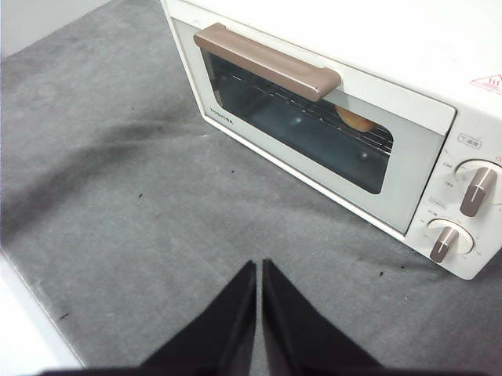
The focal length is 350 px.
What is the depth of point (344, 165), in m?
0.348
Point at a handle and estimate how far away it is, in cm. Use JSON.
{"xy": [309, 81], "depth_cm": 25.3}
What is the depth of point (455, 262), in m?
0.308
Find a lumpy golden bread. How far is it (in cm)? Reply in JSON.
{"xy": [359, 123], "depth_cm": 29.7}
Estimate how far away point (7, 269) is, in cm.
42.0
